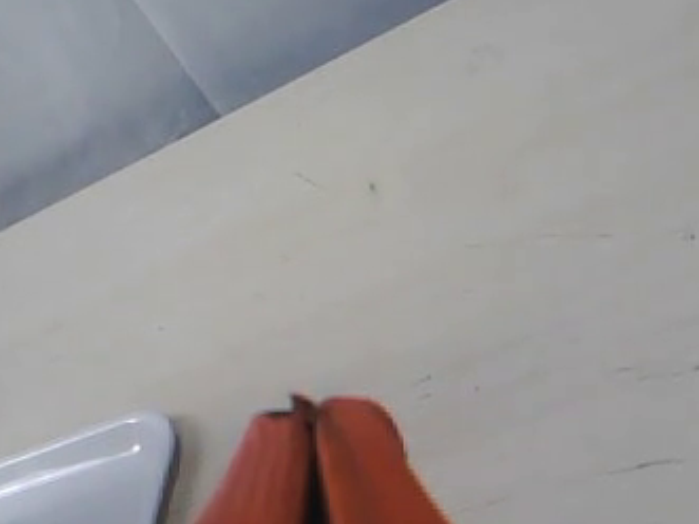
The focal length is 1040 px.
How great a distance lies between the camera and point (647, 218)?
0.421m

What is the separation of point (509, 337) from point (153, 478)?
0.532 feet

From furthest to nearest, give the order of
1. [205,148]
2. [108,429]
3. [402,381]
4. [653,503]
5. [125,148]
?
[125,148], [205,148], [108,429], [402,381], [653,503]

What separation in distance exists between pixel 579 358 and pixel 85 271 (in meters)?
0.355

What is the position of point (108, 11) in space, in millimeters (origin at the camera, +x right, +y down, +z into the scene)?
(-167, -174, 712)

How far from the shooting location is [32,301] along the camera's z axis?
2.111 feet

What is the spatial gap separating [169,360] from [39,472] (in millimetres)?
80

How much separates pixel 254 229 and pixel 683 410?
0.288 m

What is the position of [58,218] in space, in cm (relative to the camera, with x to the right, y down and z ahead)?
(-20.5, -3.0, 72.3)

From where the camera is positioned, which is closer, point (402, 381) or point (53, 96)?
point (402, 381)

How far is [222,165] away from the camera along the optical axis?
0.655 m

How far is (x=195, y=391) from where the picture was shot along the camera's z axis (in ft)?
1.591

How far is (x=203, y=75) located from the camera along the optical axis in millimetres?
744

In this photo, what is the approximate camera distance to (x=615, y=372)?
0.370 meters

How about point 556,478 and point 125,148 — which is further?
point 125,148

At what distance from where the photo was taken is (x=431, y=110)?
0.575 m

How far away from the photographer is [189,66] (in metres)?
0.739

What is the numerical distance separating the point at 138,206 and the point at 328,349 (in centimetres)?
25.8

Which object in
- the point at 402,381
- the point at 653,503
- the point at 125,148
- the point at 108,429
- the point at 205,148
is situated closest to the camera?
the point at 653,503

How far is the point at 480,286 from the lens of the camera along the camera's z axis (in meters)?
0.441

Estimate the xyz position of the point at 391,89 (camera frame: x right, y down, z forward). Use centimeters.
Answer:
(2.5, -10.3, 61.8)

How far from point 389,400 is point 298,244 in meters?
0.144

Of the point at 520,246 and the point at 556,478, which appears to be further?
the point at 520,246
